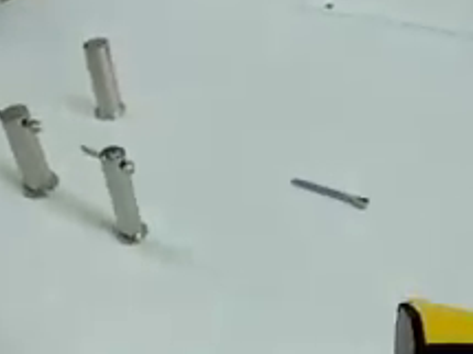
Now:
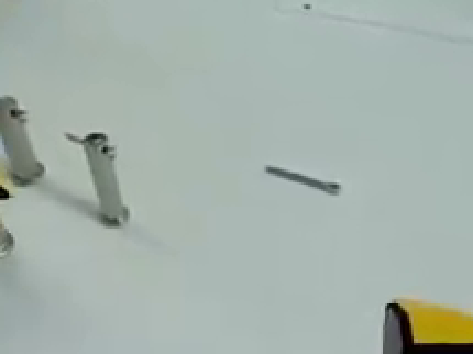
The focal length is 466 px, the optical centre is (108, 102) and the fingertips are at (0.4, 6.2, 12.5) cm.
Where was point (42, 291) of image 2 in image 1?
[55, 306]
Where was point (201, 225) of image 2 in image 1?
[222, 240]
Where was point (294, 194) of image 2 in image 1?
[318, 206]
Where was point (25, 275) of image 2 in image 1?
[38, 291]
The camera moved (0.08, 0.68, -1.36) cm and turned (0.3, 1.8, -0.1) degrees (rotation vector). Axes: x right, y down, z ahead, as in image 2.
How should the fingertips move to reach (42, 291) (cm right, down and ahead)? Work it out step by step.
In image 1: (55, 306)
Lens distortion: too large to triangulate
Estimated depth ≈ 25.1 cm
Right of the camera ≈ -3.8 cm
Down from the camera ≈ 10.9 cm
From the fingertips = (right, down, depth) − fingertips = (-3.8, 10.9, 25.1) − (0.4, 6.2, 12.5) = (-4.2, 4.7, 12.6) cm
If I closed now, would that point be between the fingertips? no
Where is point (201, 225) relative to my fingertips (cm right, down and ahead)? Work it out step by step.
In image 1: (222, 240)
Lens distortion: too large to triangulate
Estimated depth ≈ 27.4 cm
Right of the camera ≈ 5.6 cm
Down from the camera ≈ 7.5 cm
From the fingertips = (right, down, depth) − fingertips = (5.6, 7.5, 27.4) − (0.4, 6.2, 12.5) = (5.2, 1.3, 14.9) cm
If I closed now, would that point be between the fingertips? no
